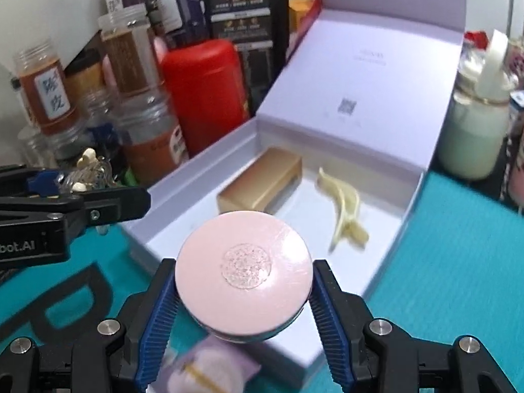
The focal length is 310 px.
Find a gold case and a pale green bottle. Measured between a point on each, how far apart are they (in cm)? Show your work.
Gold case: at (261, 182), depth ≈ 32.2 cm
Pale green bottle: at (474, 126), depth ≈ 29.2 cm
Difference across the image ≈ 26.2 cm
Depth difference = 32.2 − 29.2 = 3.0 cm
Distance = √(difference across the image² + depth difference²) = √(26.2² + 3.0²) = 26.4 cm
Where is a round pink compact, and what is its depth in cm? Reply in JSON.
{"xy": [243, 276], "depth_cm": 10.4}
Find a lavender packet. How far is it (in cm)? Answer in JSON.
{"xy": [200, 385], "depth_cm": 18.1}
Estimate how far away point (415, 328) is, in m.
0.21
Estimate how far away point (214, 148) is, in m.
0.36
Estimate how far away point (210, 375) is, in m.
0.18
